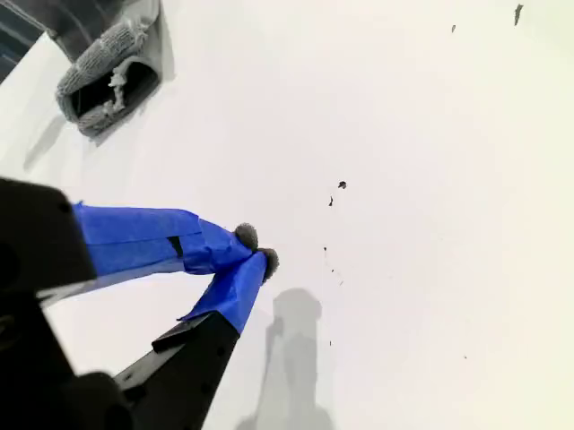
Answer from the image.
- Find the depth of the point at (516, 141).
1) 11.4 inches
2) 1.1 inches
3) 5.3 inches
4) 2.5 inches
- 3
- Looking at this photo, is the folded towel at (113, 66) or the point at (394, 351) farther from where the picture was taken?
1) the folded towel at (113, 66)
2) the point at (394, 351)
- 1
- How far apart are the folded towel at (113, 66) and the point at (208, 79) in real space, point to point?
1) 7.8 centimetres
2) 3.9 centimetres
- 1
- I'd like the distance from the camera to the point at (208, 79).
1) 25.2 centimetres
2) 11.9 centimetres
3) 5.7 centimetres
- 1
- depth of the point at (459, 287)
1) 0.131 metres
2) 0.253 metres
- 1
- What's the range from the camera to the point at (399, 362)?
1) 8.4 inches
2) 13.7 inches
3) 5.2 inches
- 3
